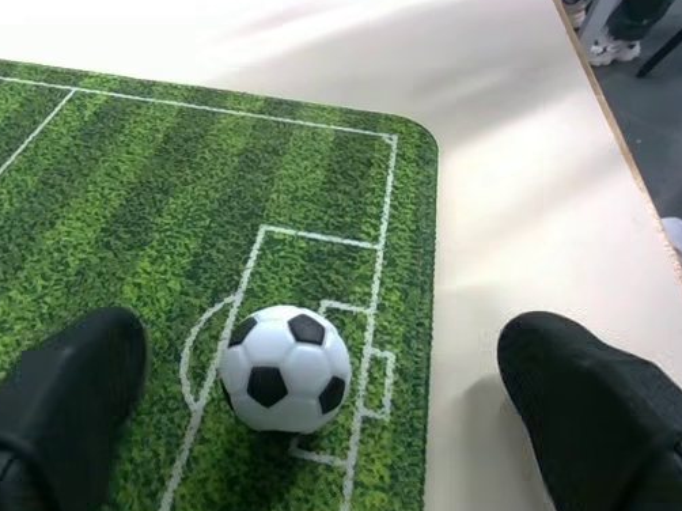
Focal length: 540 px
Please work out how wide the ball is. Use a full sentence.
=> A gripper closing on the ball needs an opening of about 22 mm.
